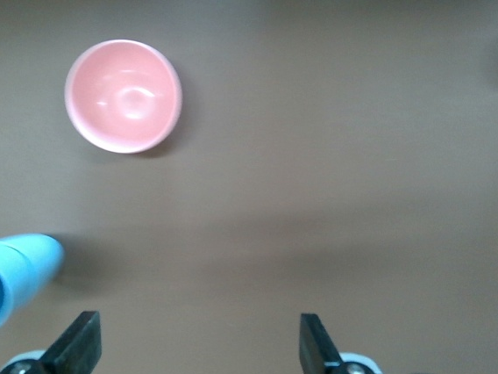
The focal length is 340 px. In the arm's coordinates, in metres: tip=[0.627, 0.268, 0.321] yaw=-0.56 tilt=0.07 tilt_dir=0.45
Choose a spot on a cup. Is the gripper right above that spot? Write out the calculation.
Cup: at (10, 282)
Going straight down, the gripper lands at: (207, 228)
Offset right in the picture ≈ -0.191 m
Offset up in the picture ≈ -0.029 m
Picture right, in the arm's axes = (cos(yaw), sin(yaw)) = (cos(-0.56), sin(-0.56)) = (0.847, -0.531)
Picture up, in the arm's axes = (-sin(yaw), cos(yaw)) = (0.531, 0.847)
Move = offset right · picture right + offset up · picture up = -0.191 · (0.847, -0.531) + (-0.029) · (0.531, 0.847) = (-0.177, 0.077) m
Target = tip + move = (0.627, 0.268) + (-0.177, 0.077) = (0.450, 0.345) m
Distance to move = √((-0.177)² + 0.077²) = 0.193 m
Lined up (within 0.02 m)? 0.193 ≥ 0.02, so no
